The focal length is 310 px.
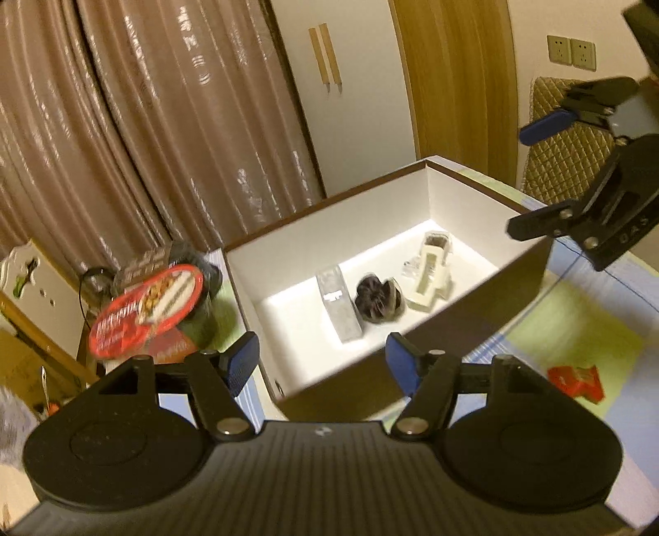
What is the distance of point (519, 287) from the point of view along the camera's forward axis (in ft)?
0.930

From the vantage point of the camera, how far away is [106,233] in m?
1.190

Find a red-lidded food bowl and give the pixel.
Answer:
(148, 307)

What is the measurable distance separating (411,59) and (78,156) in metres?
1.327

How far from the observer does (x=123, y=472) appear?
1.52 inches

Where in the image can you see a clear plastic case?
(338,305)

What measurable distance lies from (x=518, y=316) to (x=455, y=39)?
71.1 cm

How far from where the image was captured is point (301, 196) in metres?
1.564

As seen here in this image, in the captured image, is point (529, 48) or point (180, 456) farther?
point (529, 48)

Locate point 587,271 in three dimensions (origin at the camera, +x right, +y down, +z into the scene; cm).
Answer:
(39.5, 1.3, 33.2)

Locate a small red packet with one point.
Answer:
(577, 382)

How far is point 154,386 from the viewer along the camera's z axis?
0.071 meters

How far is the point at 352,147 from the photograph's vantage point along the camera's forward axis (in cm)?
106.0

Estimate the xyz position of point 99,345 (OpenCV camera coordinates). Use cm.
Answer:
(-30.4, 11.2, 32.5)

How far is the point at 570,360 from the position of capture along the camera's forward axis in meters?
0.256

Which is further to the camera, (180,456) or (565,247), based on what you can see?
(565,247)

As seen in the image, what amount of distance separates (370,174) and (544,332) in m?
0.846

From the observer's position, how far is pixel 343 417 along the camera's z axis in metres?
0.259

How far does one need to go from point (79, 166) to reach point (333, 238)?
49.92 inches

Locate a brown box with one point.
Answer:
[461, 326]

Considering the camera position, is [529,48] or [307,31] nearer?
[529,48]
